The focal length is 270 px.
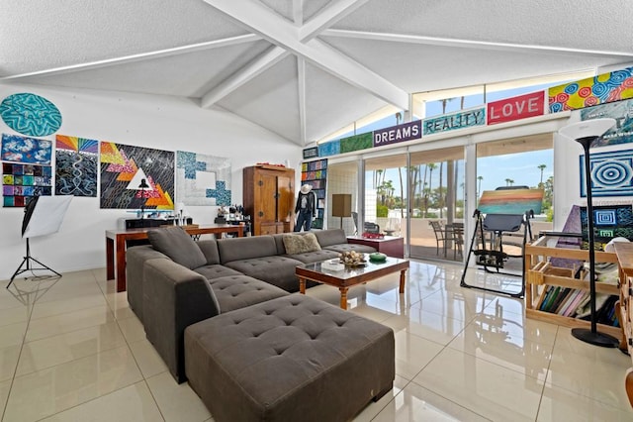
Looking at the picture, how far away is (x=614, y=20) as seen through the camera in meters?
2.76

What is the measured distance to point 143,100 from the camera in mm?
5020

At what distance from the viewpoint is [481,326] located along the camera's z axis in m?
2.45

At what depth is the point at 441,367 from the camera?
1.82 m

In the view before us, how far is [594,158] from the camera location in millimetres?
3582

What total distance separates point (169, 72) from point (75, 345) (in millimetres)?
4057

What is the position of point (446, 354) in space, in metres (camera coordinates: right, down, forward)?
(0.95, 1.05, 1.98)

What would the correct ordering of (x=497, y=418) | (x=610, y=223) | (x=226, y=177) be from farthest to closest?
(x=226, y=177) > (x=610, y=223) > (x=497, y=418)

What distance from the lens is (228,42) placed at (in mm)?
3615

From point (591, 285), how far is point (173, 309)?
3.23 m

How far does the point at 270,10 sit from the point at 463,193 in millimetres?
4260

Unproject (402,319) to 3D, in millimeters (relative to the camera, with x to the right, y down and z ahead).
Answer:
(821, 1039, 2590)

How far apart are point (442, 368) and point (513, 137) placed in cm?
414

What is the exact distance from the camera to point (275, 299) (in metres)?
1.95

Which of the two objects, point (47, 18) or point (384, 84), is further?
point (384, 84)

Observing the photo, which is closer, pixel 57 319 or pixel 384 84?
pixel 57 319

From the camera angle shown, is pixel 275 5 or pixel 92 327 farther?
pixel 275 5

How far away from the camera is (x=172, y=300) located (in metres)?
1.61

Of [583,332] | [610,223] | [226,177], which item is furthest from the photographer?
[226,177]

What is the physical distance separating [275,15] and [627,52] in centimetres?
423

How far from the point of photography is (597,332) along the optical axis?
2273 mm

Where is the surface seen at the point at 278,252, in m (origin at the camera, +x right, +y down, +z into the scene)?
(-0.54, 0.59, 3.85)

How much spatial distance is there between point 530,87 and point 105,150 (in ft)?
23.5
